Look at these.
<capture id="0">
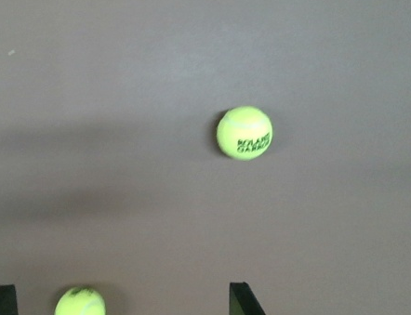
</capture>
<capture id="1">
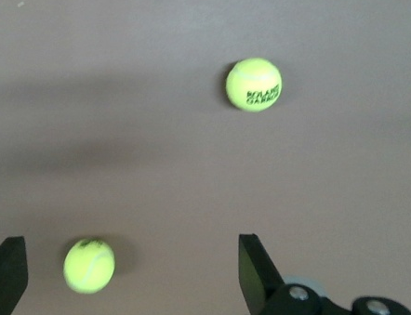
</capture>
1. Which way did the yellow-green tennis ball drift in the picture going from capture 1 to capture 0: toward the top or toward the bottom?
toward the bottom
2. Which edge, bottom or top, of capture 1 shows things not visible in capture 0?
bottom
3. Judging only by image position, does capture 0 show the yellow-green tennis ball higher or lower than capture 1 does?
lower
